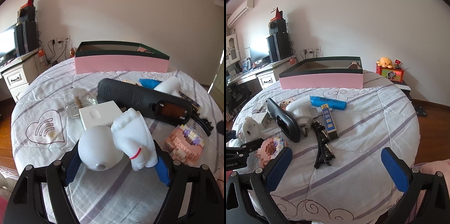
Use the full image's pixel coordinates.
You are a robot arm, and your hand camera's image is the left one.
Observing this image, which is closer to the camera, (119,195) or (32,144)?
(119,195)

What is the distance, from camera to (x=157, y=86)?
0.153 m

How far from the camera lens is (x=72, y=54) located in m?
1.042

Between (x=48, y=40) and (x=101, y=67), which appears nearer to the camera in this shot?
(x=101, y=67)

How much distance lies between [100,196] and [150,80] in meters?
0.224

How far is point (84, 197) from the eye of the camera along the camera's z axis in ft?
0.240

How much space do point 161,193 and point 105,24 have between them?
1.451m

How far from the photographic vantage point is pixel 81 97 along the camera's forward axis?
0.545 ft

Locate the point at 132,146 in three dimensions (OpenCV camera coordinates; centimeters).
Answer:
(1.5, 2.6, 7.6)

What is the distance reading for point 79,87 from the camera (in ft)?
0.675

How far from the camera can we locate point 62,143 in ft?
0.376

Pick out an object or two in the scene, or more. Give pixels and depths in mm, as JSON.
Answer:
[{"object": "pink brick-built toy", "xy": [183, 146], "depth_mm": 92}, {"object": "white square charger block", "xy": [101, 116], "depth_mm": 124}, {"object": "bed", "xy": [101, 198], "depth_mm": 74}]

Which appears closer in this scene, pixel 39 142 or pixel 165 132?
pixel 39 142

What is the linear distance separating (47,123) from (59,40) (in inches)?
52.68

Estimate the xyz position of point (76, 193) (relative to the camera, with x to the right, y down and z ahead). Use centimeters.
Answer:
(-3.5, 7.8, 7.5)

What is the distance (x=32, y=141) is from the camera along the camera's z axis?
0.111 metres

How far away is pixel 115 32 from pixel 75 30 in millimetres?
493

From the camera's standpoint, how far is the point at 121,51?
0.240 metres
